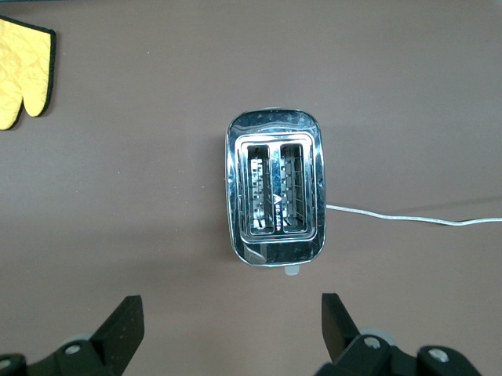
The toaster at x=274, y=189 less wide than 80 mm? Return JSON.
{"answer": false}
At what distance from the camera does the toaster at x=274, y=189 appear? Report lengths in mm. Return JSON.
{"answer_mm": 471}
